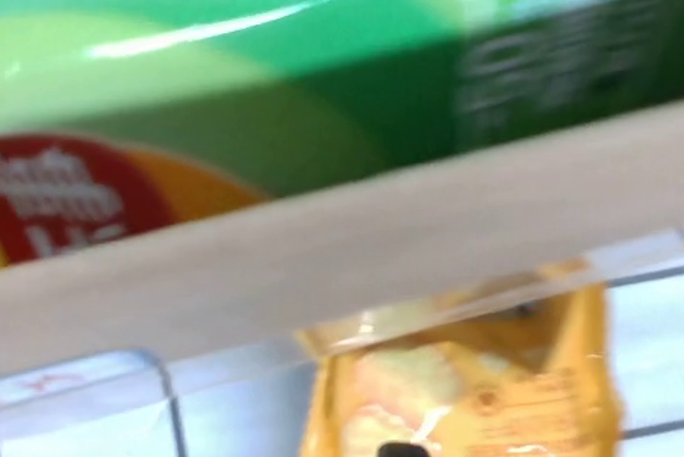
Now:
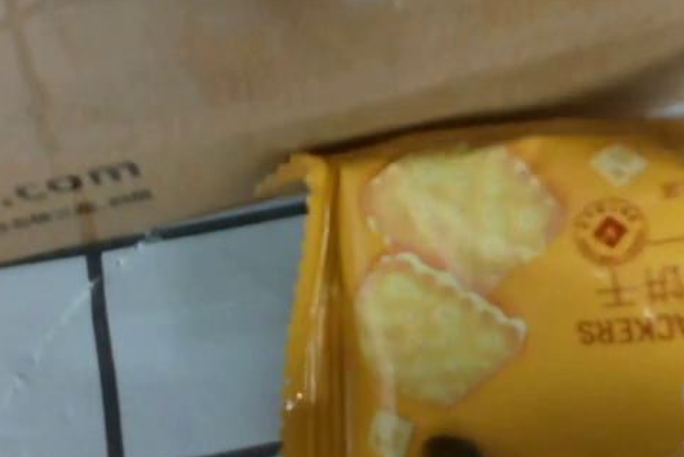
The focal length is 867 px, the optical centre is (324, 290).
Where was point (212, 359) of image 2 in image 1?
[238, 434]
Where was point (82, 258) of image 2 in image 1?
[153, 369]
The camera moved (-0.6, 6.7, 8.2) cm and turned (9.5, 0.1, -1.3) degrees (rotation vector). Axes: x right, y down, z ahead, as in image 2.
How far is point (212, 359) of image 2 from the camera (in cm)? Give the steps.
In image 1: (238, 434)
Lens distortion: small
Without the rotation = (238, 434) rotated by (-9.5, -0.1, 1.3) degrees = (228, 585)
Disparity in y = 585 − 359 = 226 px
Pixels from centre = 585 − 290 = 295 px
Depth = (focal length × move down − pixels from centre × move ahead) ÷ disparity = (867 × 6.7 − 295 × 8.2) ÷ 226 = (5808.9 − 2419) ÷ 226 = 3389.9 ÷ 226 = 15.0 cm
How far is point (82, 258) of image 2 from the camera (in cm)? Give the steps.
In image 1: (153, 369)
Lens distortion: small
Without the rotation = (153, 369) rotated by (-9.5, -0.1, 1.3) degrees = (143, 513)
Disparity in y = 513 − 258 = 255 px
Pixels from centre = 513 − 290 = 223 px
Depth = (focal length × move down − pixels from centre × move ahead) ÷ disparity = (867 × 6.7 − 223 × 8.2) ÷ 255 = (5808.9 − 1828.6) ÷ 255 = 3980.3 ÷ 255 = 15.6 cm
